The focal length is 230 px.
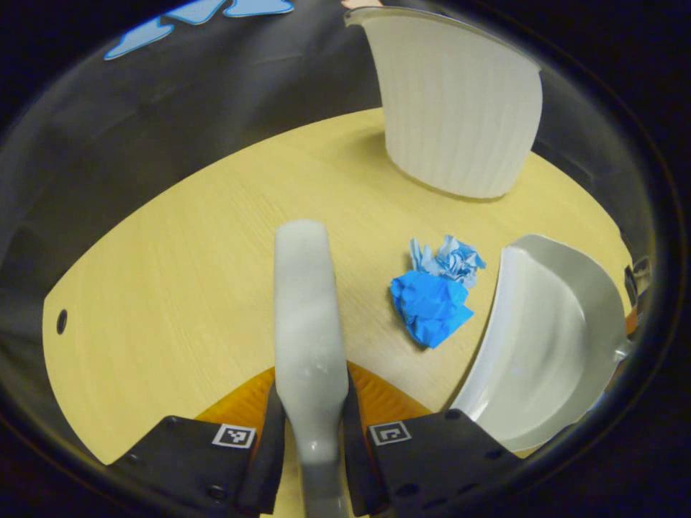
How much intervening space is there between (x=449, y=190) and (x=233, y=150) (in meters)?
0.386

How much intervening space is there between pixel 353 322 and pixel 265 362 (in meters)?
0.077

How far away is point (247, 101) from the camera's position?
0.282 metres

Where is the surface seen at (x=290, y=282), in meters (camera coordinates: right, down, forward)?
(-0.031, 0.015, 0.126)

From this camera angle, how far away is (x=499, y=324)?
158 millimetres

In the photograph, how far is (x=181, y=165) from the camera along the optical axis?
0.985 feet

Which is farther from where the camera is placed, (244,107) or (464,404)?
(244,107)

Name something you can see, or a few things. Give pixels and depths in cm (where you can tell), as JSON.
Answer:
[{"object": "white ribbed garbage bin", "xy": [457, 108]}, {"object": "grey dustpan", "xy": [539, 339]}, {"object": "grey broom", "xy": [306, 316], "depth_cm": 11.7}, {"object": "wooden desktop", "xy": [172, 288], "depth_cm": 18.9}]

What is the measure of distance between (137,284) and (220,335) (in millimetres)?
157

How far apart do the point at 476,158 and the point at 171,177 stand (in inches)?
18.53

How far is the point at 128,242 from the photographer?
23.8 cm

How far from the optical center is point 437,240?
21.6 centimetres

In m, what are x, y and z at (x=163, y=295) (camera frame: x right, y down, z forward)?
(-0.191, 0.045, 0.183)

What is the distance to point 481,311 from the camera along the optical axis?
0.170 meters

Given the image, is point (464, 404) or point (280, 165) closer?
point (464, 404)

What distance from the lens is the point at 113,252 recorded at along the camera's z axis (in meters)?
0.226

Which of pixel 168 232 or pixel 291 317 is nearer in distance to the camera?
pixel 291 317

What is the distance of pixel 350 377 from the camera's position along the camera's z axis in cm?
11.7
